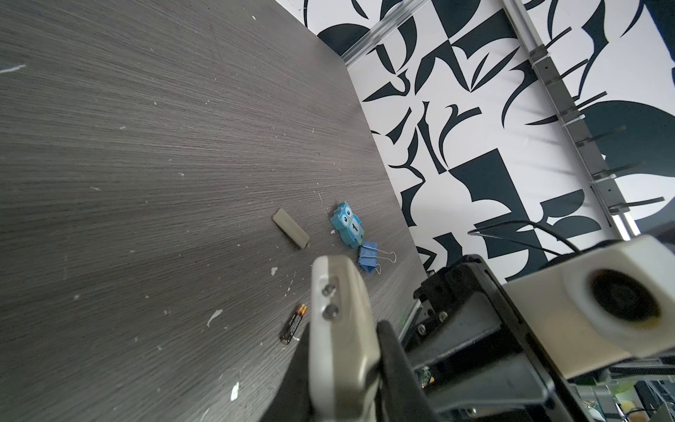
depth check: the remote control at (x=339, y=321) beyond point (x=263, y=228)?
No

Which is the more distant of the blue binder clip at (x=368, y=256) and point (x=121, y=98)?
The blue binder clip at (x=368, y=256)

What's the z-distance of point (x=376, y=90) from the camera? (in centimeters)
79.5 centimeters

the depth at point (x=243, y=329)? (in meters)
0.222 meters

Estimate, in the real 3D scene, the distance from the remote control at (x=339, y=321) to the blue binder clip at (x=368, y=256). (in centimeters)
36.5 centimeters

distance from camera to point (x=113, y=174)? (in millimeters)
184 millimeters

